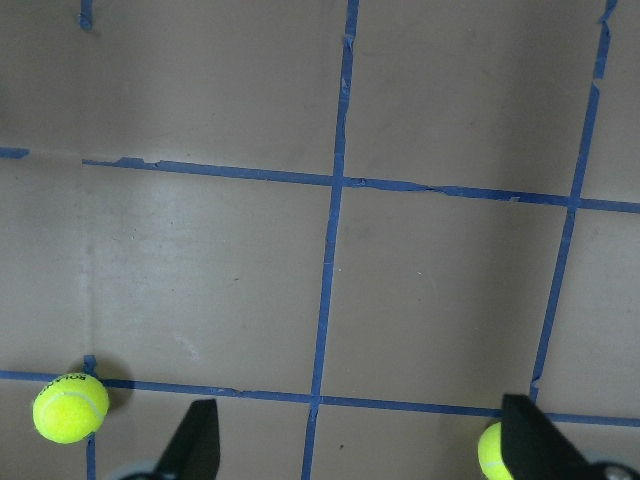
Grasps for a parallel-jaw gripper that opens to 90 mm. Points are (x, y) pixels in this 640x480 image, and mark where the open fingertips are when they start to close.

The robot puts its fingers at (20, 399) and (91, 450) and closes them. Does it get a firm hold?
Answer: No

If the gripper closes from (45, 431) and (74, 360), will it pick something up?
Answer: Yes

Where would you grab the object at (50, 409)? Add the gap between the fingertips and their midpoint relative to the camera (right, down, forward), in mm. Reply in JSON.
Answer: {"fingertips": [[39, 377], [109, 431]], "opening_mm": 87, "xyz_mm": [-254, 170, 466]}

